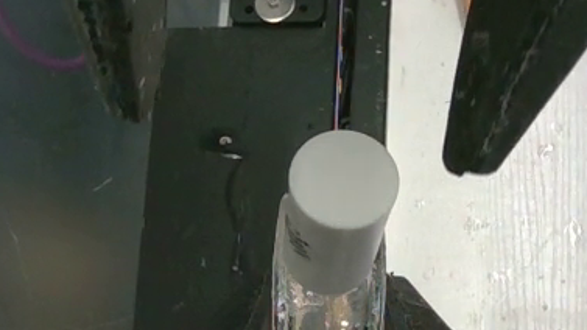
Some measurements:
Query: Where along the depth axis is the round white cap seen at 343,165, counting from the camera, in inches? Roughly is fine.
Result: Maybe 4 in.
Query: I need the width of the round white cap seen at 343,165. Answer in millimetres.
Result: I'd estimate 14 mm.
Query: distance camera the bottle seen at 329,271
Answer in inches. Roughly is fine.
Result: Close to 4 in.
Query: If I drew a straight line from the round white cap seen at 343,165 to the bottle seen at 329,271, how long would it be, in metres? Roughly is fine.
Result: Around 0.02 m.
